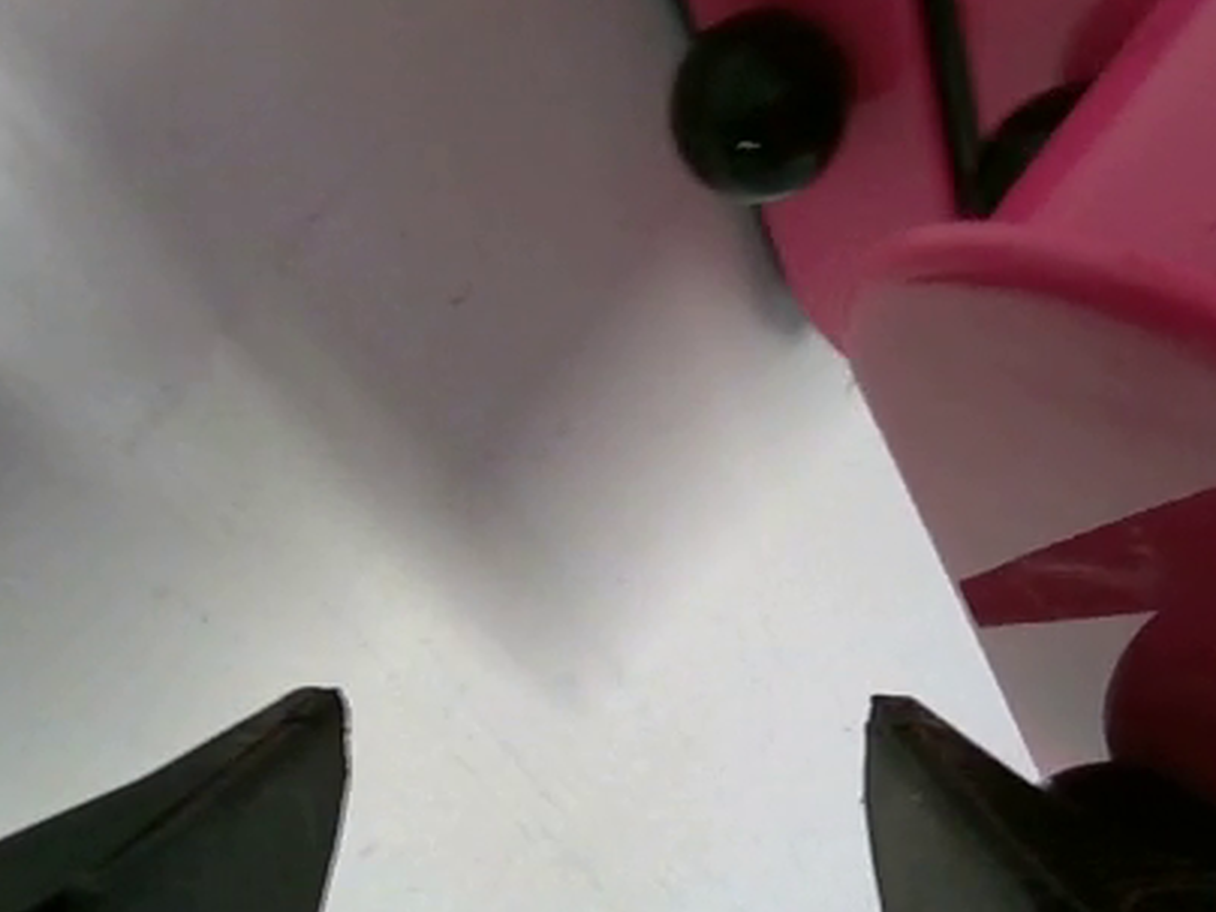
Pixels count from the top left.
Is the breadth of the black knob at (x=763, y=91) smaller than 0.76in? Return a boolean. false
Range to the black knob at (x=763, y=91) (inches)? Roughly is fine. 8in
